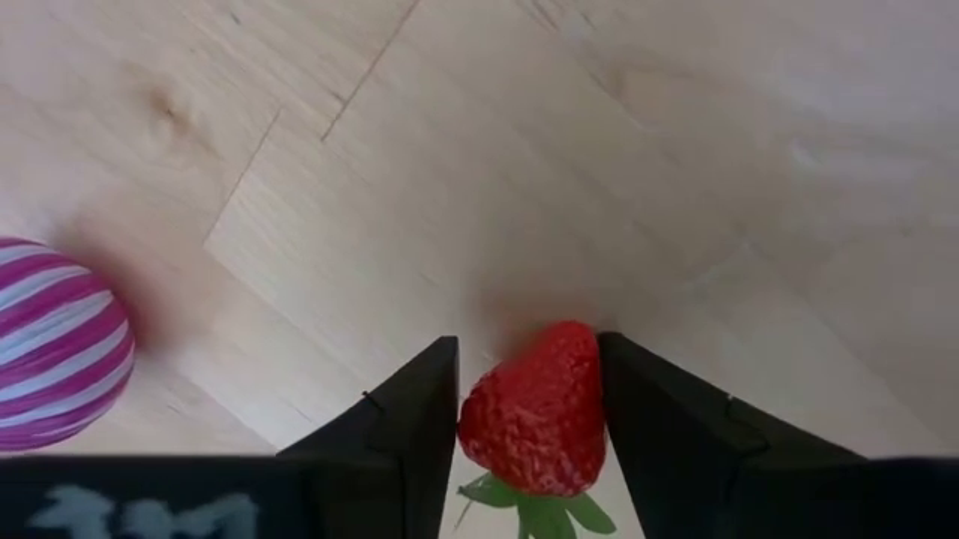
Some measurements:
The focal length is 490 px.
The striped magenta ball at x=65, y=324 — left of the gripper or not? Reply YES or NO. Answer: YES.
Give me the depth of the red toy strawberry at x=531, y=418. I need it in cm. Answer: Roughly 9.1 cm.
